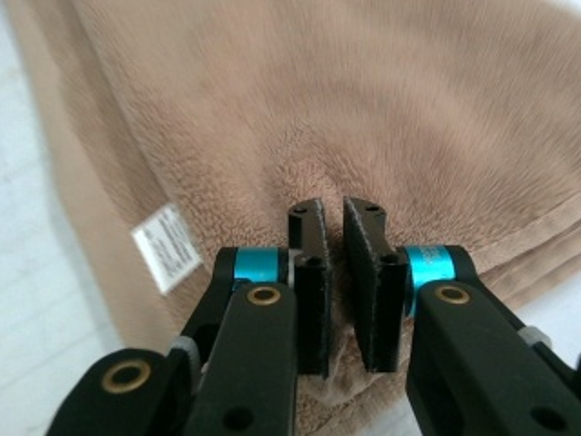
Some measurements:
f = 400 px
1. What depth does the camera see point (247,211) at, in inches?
5.3 in
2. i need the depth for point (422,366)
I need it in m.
0.072 m
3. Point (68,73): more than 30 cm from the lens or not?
nope
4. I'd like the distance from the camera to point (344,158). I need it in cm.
14.4 cm
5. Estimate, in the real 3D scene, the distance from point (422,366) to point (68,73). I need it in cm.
21.4 cm
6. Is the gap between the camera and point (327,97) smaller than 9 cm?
nope
